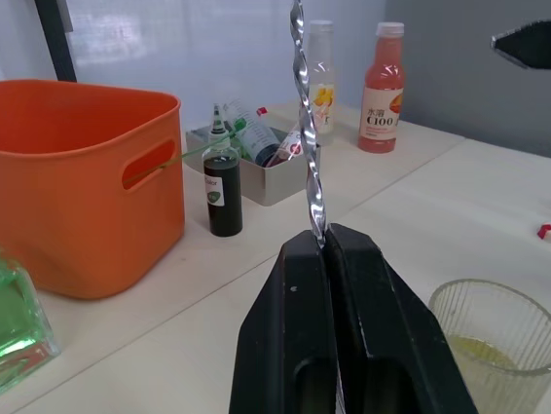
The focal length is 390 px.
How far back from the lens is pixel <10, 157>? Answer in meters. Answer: 0.266 meters
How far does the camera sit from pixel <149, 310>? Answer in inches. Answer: 13.6 inches
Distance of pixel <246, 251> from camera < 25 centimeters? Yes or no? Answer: No
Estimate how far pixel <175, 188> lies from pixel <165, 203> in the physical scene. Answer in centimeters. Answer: 2.0 centimeters
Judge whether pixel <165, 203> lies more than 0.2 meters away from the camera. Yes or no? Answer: Yes
